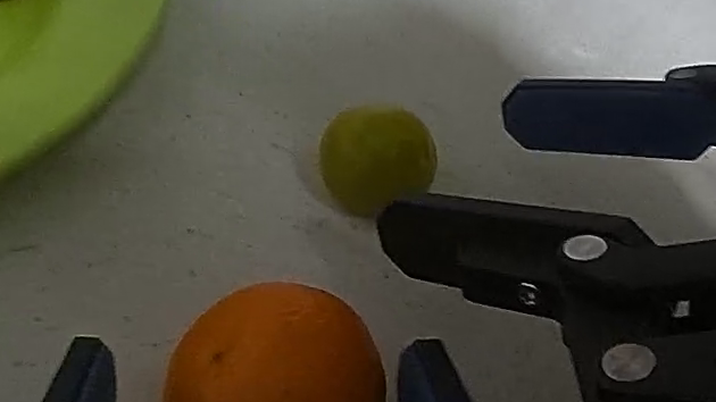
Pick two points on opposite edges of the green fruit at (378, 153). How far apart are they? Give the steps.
Physical size ≈ 3.0 cm
Endpoints: (322, 184), (428, 127)
Apparent size = sqrt((428 - 322)^2 + (184 - 127)^2) = 120 px
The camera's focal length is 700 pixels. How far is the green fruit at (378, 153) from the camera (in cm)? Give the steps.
Depth = focal length * physical size / apparent size = 700 * 3.0 / 120 = 17.5 cm
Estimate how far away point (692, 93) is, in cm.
13.4
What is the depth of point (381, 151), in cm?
16.4
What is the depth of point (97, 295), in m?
0.152
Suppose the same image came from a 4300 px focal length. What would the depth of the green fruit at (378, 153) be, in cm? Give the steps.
Depth = focal length * physical size / apparent size = 4300 * 3.0 / 120 = 107.5 cm
